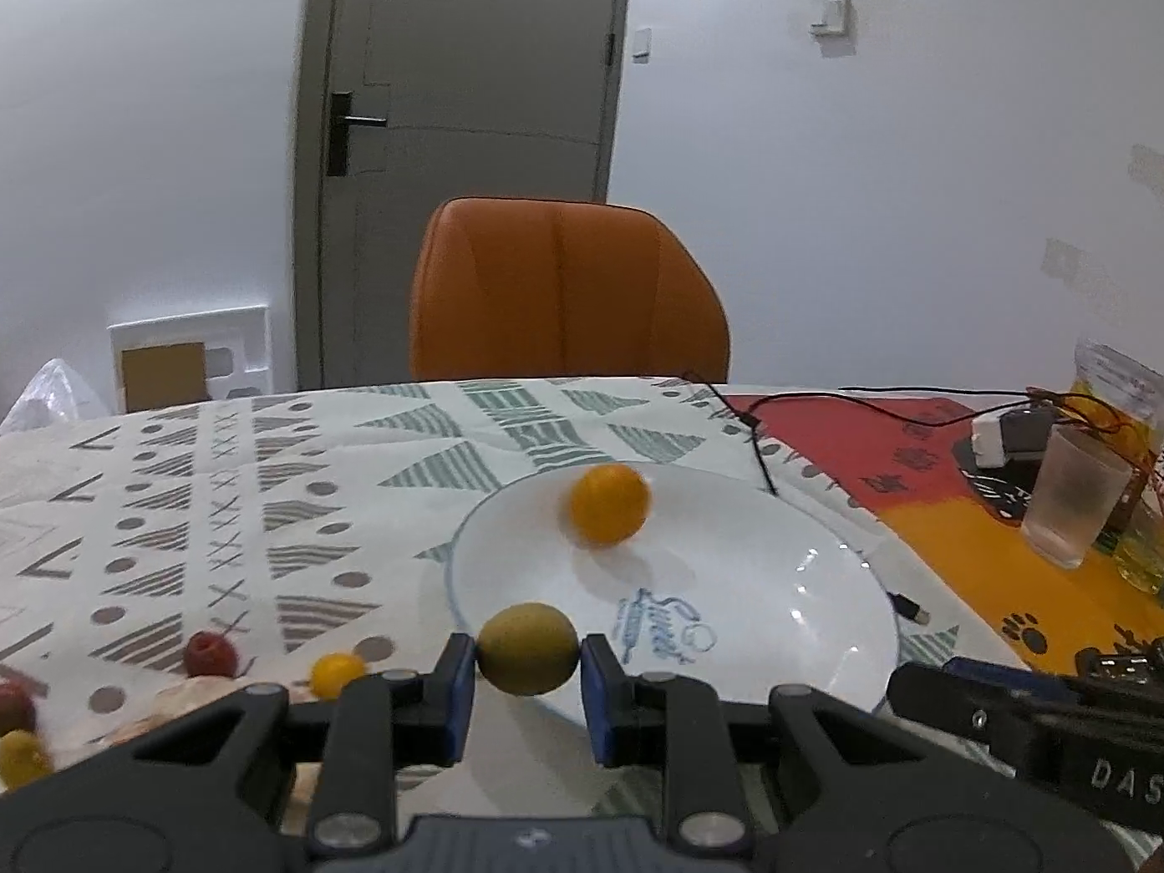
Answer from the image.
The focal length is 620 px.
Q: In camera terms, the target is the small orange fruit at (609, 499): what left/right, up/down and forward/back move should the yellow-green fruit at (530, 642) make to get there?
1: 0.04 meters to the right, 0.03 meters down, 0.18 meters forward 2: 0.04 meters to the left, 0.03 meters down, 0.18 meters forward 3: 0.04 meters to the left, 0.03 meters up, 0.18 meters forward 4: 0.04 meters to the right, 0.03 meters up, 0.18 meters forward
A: 4
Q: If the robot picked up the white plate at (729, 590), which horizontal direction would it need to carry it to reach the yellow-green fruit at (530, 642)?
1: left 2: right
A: 1
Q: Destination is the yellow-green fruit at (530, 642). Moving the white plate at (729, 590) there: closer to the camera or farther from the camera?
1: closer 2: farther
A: 1
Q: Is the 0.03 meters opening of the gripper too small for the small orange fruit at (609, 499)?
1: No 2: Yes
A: 2
